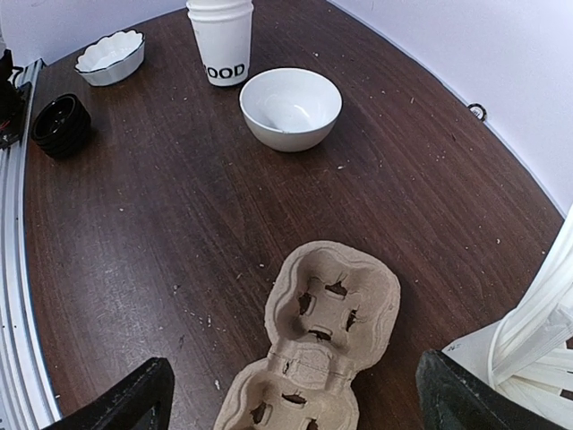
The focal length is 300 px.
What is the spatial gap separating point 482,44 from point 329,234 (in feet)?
1.370

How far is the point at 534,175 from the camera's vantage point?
39.7 centimetres

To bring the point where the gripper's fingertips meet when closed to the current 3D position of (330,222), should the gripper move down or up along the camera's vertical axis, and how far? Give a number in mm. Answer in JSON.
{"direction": "up", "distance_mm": 44}

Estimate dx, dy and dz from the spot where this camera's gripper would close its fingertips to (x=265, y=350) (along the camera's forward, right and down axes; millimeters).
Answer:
(167, -25, 72)

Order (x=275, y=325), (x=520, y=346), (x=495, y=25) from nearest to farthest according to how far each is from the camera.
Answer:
(x=520, y=346), (x=275, y=325), (x=495, y=25)

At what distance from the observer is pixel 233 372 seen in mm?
248

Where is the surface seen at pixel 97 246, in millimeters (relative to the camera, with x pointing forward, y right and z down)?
(298, -222, 39)

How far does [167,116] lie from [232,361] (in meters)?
0.332

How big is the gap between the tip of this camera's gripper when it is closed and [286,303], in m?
0.151

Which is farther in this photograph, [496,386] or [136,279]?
[136,279]

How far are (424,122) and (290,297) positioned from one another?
333mm

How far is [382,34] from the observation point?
56.6cm

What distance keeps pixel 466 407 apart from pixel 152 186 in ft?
1.180

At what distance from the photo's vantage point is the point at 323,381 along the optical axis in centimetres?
21.0

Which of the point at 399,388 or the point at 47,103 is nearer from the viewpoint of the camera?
the point at 399,388

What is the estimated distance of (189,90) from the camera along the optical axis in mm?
425

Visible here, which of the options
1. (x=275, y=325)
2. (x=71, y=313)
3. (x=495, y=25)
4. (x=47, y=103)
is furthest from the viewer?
(x=47, y=103)

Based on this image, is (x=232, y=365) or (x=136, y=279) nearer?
(x=232, y=365)

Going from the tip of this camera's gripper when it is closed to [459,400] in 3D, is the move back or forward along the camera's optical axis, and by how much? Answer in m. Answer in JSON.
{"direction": "back", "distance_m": 0.029}

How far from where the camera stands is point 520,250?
31.6 centimetres

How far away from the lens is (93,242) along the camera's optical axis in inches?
11.81

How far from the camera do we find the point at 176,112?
1.312 feet

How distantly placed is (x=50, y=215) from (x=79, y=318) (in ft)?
0.498

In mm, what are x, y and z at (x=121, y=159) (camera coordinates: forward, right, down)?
(358, -227, -72)

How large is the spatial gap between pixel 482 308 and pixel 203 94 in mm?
467

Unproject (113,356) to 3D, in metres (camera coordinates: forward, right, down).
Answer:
(0.243, -0.177, 0.143)

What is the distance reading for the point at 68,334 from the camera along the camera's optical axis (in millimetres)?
246
